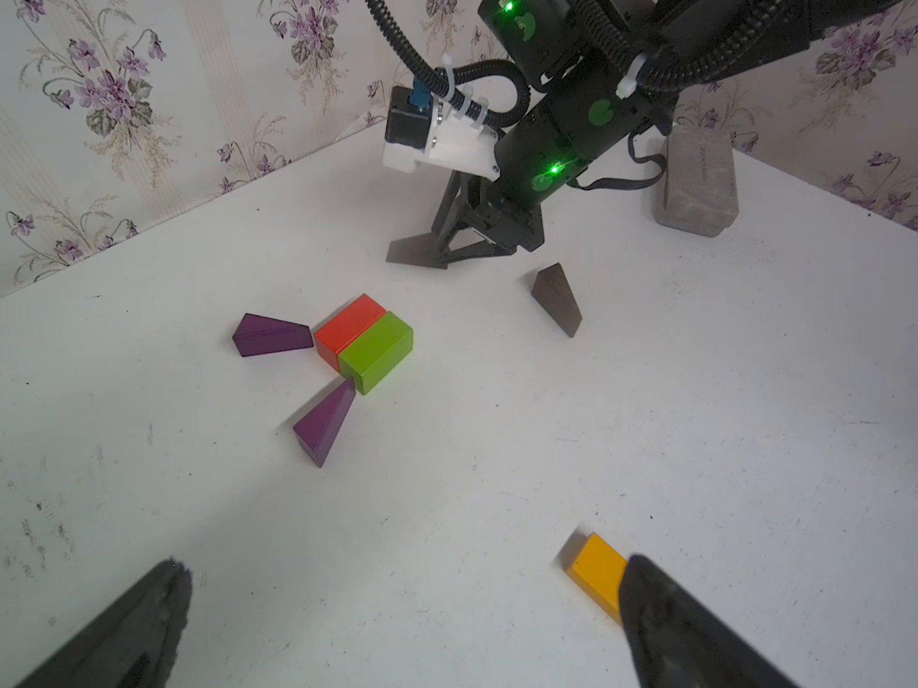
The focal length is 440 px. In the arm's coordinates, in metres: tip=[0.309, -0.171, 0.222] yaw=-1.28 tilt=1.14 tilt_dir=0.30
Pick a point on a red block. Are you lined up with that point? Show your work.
Red block: at (339, 332)
Going straight down, the gripper lands at: (412, 660)
Gap right in the picture ≈ -0.057 m
Gap up in the picture ≈ 0.208 m
Picture right, in the arm's axes = (cos(yaw), sin(yaw)) = (cos(-1.28), sin(-1.28)) = (0.287, -0.958)
Picture up, in the arm's axes = (-sin(yaw), cos(yaw)) = (0.958, 0.287)
Move = gap right * picture right + gap up * picture up = -0.057 * (0.287, -0.958) + 0.208 * (0.958, 0.287) = (0.183, 0.114) m
Target = tip + move = (0.309, -0.171) + (0.183, 0.114) = (0.492, -0.057) m
Distance to move = sqrt(0.183^2 + 0.114^2) = 0.216 m
Lined up (within 0.02 m)? 0.216 >= 0.02, so no
